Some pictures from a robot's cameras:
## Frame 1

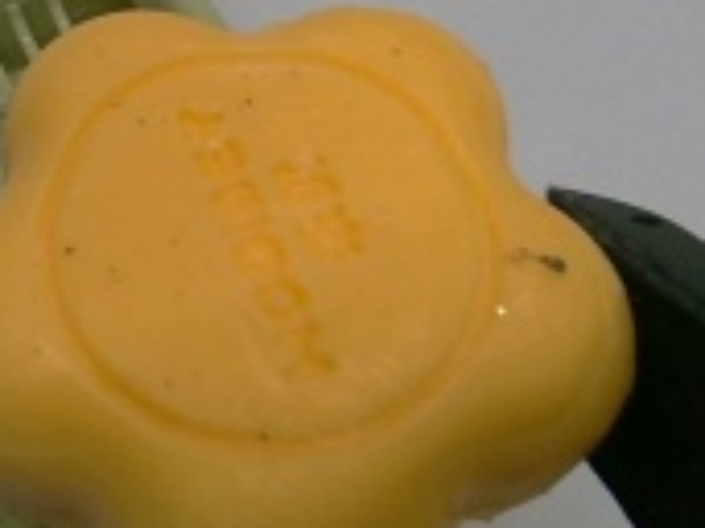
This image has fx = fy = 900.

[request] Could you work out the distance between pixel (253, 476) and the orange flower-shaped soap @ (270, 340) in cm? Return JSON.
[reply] {"value_cm": 1.0}
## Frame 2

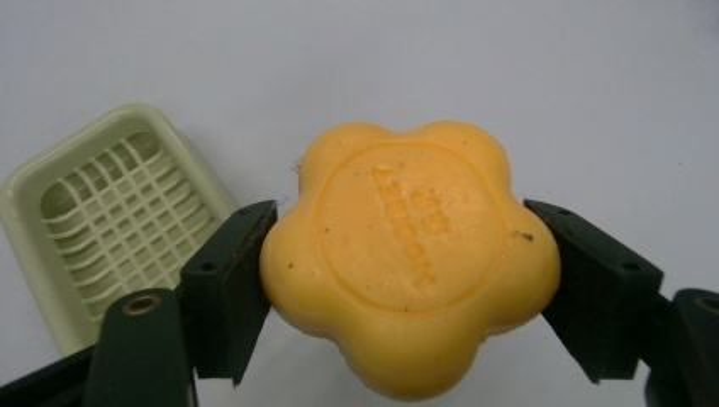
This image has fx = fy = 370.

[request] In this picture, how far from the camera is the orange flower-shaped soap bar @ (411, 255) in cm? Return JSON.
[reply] {"value_cm": 6.5}
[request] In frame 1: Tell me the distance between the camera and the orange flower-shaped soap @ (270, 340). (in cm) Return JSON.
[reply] {"value_cm": 6.6}
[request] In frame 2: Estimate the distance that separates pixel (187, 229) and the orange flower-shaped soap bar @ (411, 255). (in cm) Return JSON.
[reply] {"value_cm": 14.3}
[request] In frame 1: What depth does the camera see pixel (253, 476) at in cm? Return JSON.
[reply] {"value_cm": 6.3}
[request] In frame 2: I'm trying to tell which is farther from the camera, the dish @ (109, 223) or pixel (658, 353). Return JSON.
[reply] {"value": "dish @ (109, 223)"}
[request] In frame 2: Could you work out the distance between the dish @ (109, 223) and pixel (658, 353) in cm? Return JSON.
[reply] {"value_cm": 21.0}
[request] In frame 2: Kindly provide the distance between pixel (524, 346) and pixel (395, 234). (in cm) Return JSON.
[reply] {"value_cm": 13.3}
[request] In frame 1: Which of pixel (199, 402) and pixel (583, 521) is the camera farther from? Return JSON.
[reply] {"value": "pixel (583, 521)"}
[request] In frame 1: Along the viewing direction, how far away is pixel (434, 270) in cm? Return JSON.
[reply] {"value_cm": 7.0}
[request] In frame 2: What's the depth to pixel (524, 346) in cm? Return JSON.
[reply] {"value_cm": 16.5}
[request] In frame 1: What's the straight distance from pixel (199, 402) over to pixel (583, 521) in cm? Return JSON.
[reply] {"value_cm": 13.6}
